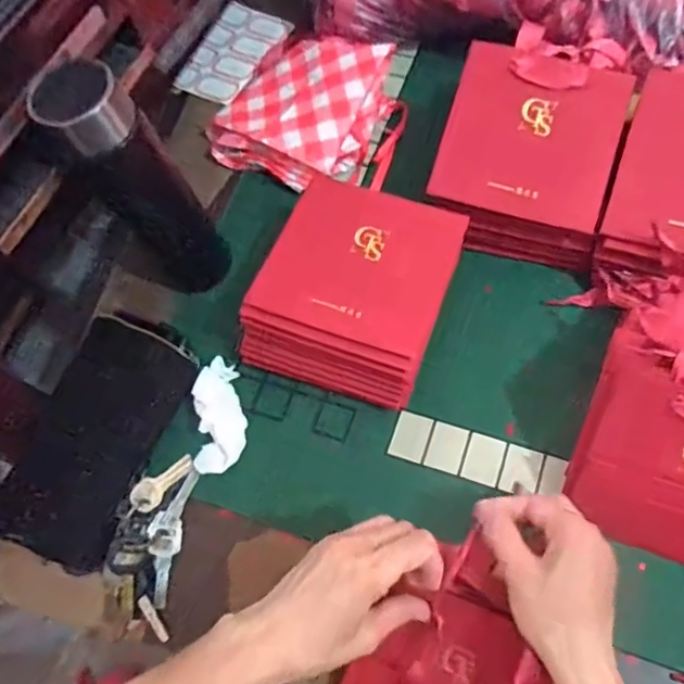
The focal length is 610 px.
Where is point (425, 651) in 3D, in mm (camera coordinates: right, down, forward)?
(56, 209, 400)

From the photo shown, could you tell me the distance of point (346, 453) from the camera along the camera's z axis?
1.650 ft

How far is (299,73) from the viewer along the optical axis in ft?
2.018

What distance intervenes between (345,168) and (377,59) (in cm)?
10.4

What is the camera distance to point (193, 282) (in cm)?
59.7

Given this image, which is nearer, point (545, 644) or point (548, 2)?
point (545, 644)

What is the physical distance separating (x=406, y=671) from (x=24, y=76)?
0.460 meters

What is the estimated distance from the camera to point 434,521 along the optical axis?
1.537 feet

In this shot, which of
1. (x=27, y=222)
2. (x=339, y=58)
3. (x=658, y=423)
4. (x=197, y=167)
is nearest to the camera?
(x=658, y=423)

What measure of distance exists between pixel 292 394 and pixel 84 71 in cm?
28.8

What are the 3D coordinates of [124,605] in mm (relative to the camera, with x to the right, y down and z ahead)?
(-165, 201, 468)

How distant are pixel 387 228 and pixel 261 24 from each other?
354 mm

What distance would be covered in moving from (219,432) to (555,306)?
310 mm

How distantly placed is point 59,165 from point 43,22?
0.307ft

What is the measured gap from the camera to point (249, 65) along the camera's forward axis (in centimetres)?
67.9

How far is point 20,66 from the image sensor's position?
402mm

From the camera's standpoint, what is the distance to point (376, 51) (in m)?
0.582

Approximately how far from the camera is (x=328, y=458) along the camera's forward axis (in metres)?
0.503

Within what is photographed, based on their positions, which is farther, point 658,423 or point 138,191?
point 138,191

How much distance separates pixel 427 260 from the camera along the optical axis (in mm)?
490

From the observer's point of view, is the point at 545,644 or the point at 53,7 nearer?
the point at 545,644

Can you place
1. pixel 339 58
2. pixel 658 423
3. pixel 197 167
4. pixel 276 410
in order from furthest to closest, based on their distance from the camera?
pixel 197 167, pixel 339 58, pixel 276 410, pixel 658 423

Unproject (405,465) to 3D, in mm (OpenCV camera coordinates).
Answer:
(53, 102, 495)
